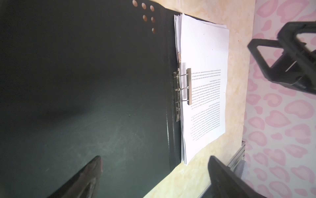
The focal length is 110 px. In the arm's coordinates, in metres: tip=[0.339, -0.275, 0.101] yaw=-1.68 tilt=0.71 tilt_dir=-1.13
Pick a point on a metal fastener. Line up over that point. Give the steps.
Metal fastener: at (188, 86)
Spot straight below the gripper: (117, 129)
Gap right in the picture ≈ 0.142 m
Gap up in the picture ≈ 0.060 m
Picture right, in the arm's axes = (cos(yaw), sin(yaw)) = (cos(-1.68), sin(-1.68)) = (-0.109, -0.994)
Picture up, in the arm's axes = (-sin(yaw), cos(yaw)) = (0.994, -0.109)
Move = gap right × picture right + gap up × picture up = 0.142 × (-0.109, -0.994) + 0.060 × (0.994, -0.109) = (0.044, -0.148) m
Target = tip + move = (0.339, -0.275) + (0.044, -0.148) = (0.383, -0.423) m
Length of the move = √(0.044² + (-0.148)²) = 0.154 m
Lined up already (within 0.02 m)? 0.154 ≥ 0.02, so no
